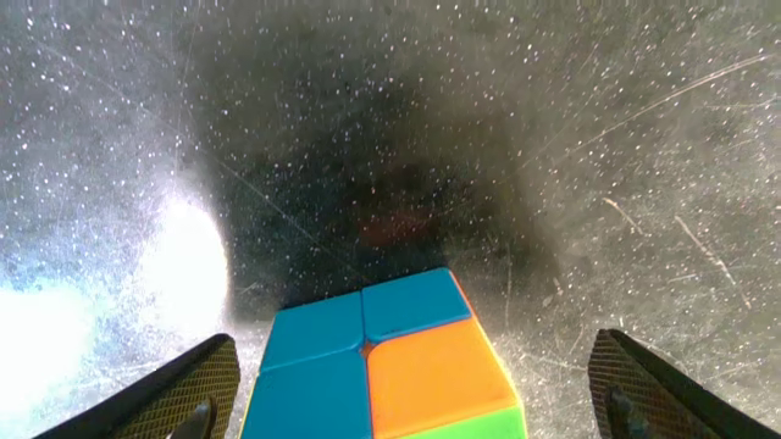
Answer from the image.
fingertips to the multicoloured puzzle cube: 0.8 inches.
the blue block @ (413, 304) relative offset (hand frame): 0.2 inches to the right, then 0.5 inches up, then 0.3 inches forward.
